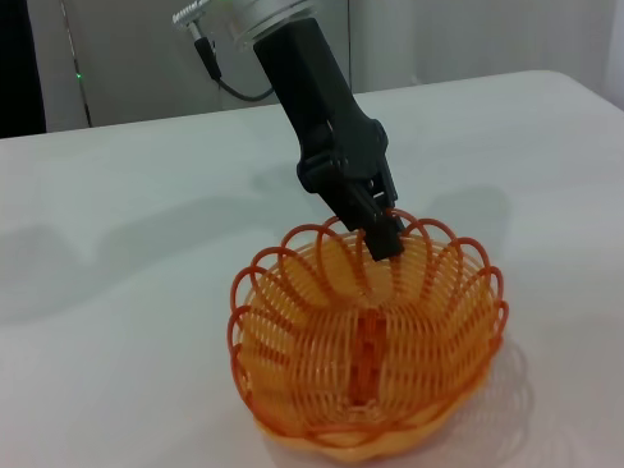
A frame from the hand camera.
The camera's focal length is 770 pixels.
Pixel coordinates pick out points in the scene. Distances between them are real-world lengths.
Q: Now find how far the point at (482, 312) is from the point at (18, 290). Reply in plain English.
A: A straight line from the point at (18, 290) to the point at (482, 312) would be 298 mm long.
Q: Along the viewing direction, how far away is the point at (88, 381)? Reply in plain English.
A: The camera sees the point at (88, 381) at a depth of 429 mm.
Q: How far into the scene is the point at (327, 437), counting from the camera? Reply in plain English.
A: Seen from the camera, the point at (327, 437) lies at a depth of 356 mm.
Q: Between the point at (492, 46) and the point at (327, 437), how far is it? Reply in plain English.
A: Taking depth into account, the point at (327, 437) and the point at (492, 46) are 857 mm apart.
